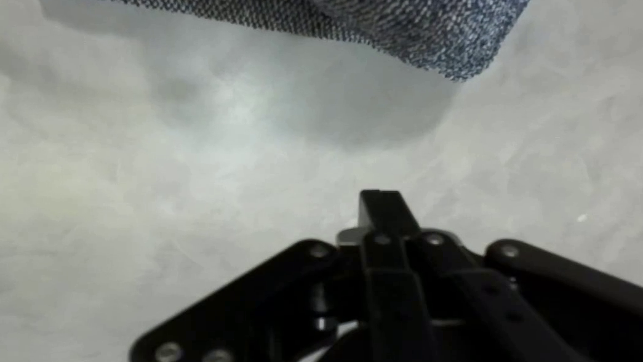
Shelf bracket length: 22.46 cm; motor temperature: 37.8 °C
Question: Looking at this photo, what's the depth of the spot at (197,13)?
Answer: ~20.5 cm

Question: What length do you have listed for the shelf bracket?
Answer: The shelf bracket is listed as 22.46 cm long.

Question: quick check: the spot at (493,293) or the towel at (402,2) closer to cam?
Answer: The spot at (493,293)

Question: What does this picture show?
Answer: It shows my black gripper over a pale, smooth surface, with a piece of dark blue and white woven fabric at the top.

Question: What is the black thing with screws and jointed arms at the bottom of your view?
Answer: Your robot's gripper

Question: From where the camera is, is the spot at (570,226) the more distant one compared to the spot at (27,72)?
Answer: Yes

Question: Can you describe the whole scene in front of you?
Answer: A pale grey-white surface with faint marks and a soft patch of reflected light fills most of the view. Part of a blue and white flecked fabric item comes in at the top and casts a shadow. My black gripper, with linkages and screws, reaches up from the bottom.

